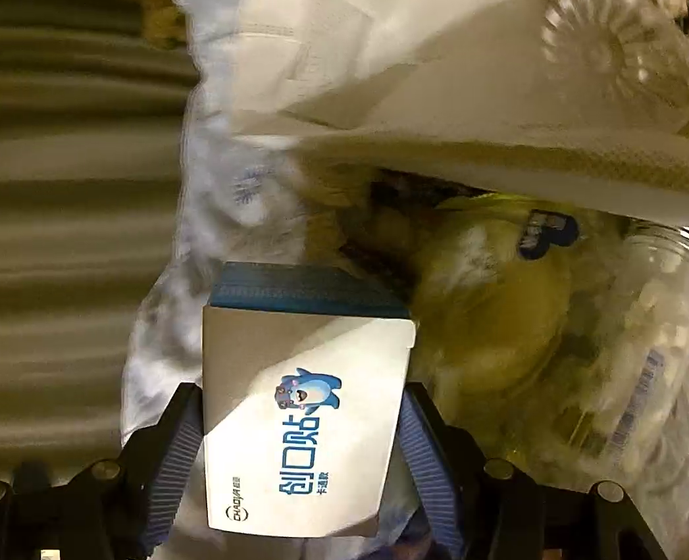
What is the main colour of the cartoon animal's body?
The cartoon animal's body is mainly blue.
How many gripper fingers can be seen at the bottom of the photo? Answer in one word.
Two
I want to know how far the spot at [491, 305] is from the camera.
13.4 cm
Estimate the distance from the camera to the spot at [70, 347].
86.7 cm
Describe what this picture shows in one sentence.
A black gripper holds a small box with Chinese writing and a cartoon animal on it, in front of a pale bag or pouch and some clear and yellowish packaged items.
